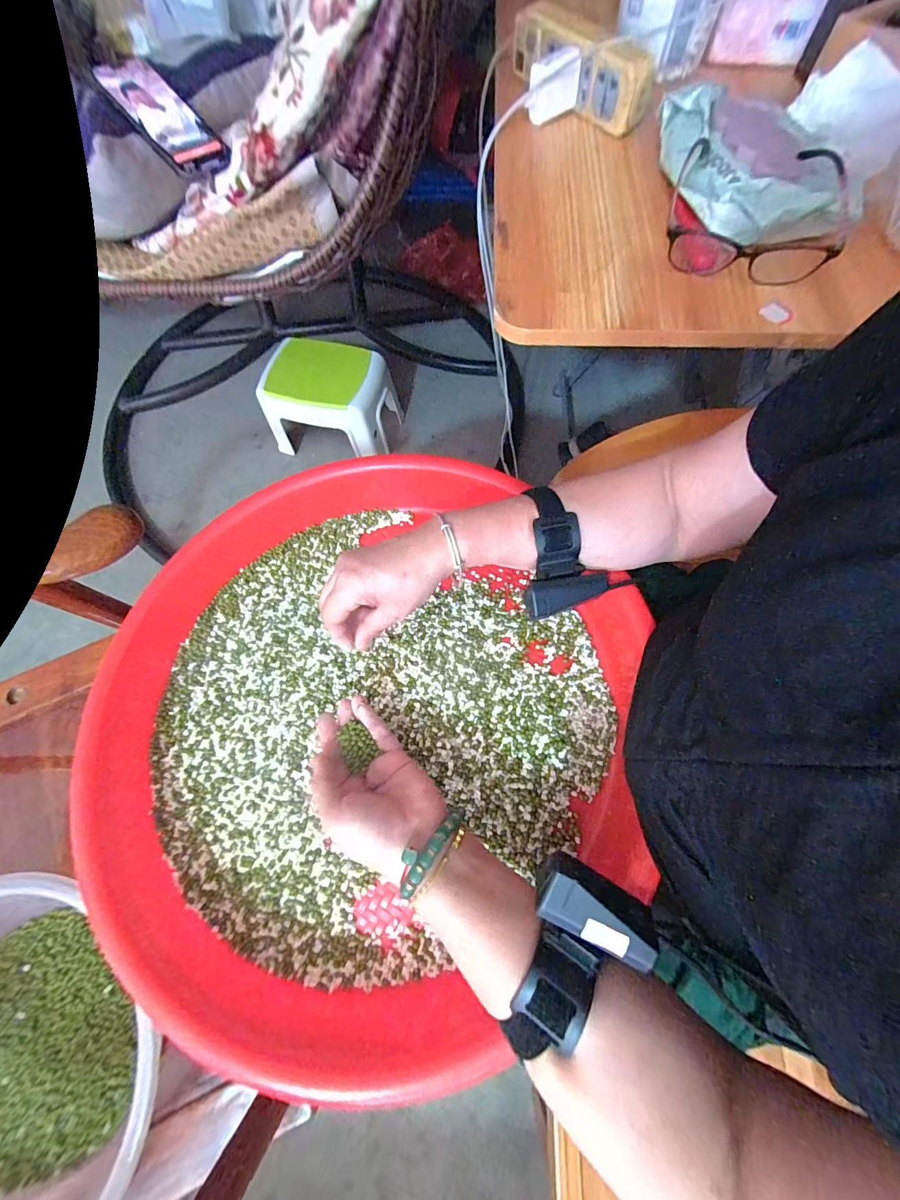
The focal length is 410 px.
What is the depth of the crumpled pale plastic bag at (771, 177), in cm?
38.6
